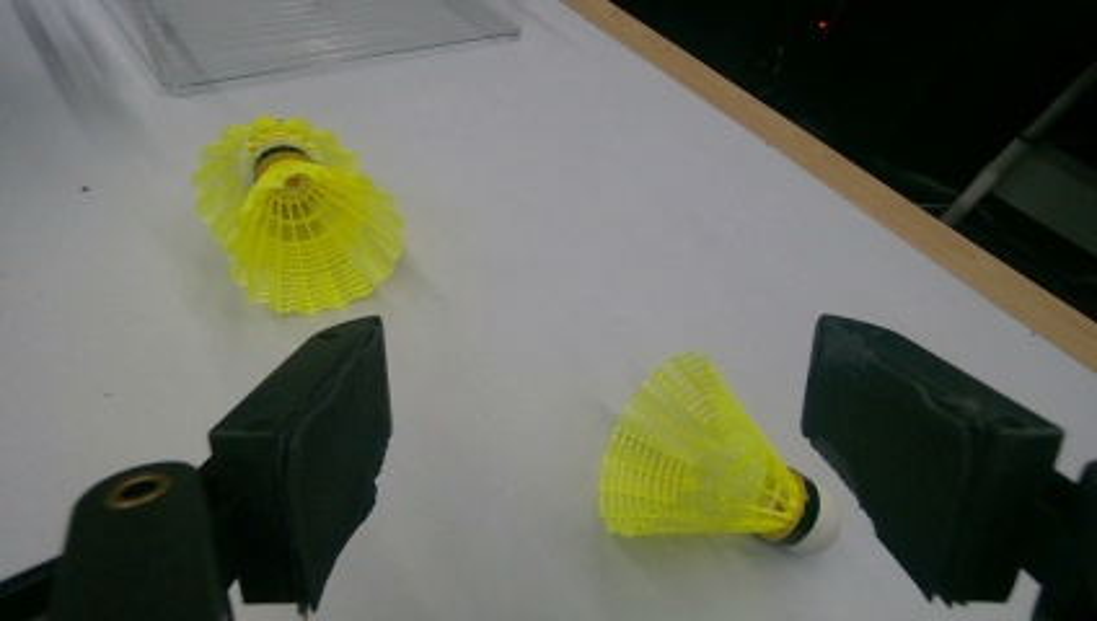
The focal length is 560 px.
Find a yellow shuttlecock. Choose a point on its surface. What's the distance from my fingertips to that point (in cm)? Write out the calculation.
Where the fingertips would meet: at (591, 343), depth ≈ 11.2 cm
Yellow shuttlecock: at (304, 221), depth ≈ 24.0 cm
Ahead = object depth - fingertip depth = 24.0 - 11.2 = 12.8 cm
Right of the fingertips ≈ -11.3 cm
Down from the fingertips ≈ -4.5 cm
Distance = √(ahead² + right² + down²) = √(12.8² + (-11.3)² + (-4.5)²) = 17.7 cm
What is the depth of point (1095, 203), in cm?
125.7
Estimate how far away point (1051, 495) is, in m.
0.06
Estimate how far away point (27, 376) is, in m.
0.19
